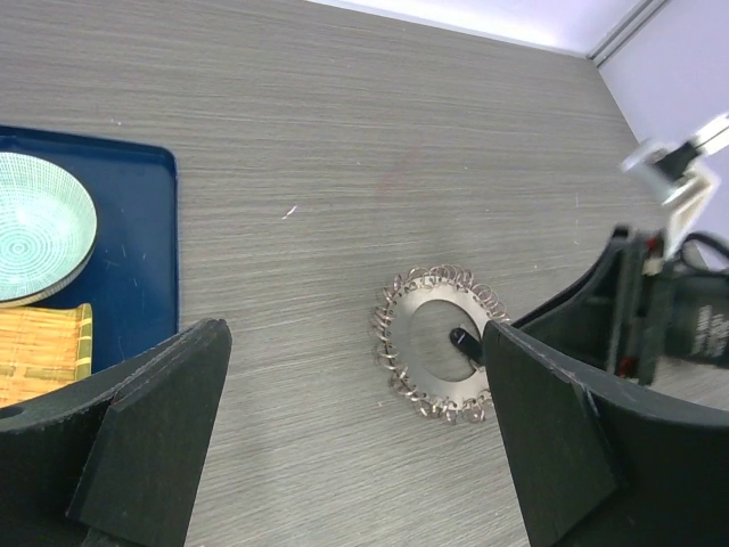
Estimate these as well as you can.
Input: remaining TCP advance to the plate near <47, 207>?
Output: It's 6.1 in.
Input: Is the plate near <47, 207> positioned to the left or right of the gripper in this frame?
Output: Confirmed: left.
